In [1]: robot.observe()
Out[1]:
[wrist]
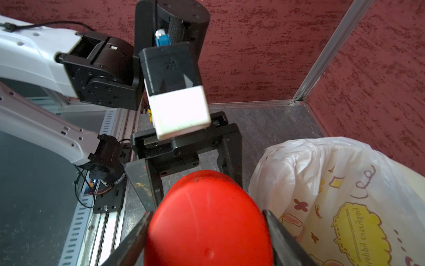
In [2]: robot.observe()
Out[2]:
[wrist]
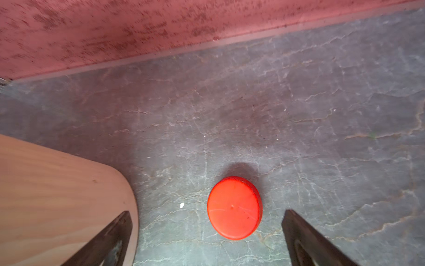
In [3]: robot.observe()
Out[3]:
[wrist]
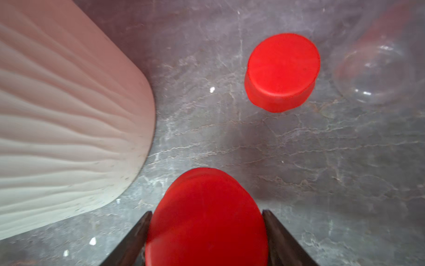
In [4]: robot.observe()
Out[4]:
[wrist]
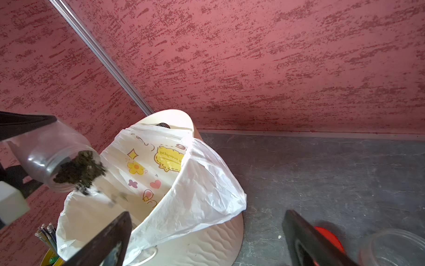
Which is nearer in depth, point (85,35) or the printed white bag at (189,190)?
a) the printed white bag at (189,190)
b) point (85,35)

a) the printed white bag at (189,190)

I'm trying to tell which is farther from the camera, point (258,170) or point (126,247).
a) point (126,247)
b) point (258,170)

b) point (258,170)

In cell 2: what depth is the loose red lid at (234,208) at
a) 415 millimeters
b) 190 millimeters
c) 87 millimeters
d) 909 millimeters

b) 190 millimeters

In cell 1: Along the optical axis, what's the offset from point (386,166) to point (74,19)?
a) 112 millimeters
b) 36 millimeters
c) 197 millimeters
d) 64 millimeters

c) 197 millimeters

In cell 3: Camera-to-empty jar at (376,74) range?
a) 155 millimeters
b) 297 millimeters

a) 155 millimeters

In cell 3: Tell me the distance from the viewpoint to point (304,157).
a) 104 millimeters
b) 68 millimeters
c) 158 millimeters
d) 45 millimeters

c) 158 millimeters

